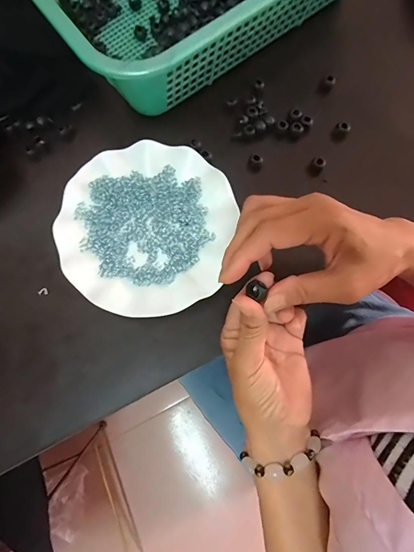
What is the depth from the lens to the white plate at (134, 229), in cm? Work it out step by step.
Opposite edges: (52, 225), (236, 225)
True size across the line of sight: about 19.7 cm
Size in pixels = 236 - 52 = 184 px
Focal length: about 320 px
Depth = focal length * true size / size in pixels = 320 * 19.7 / 184 = 34.3 cm
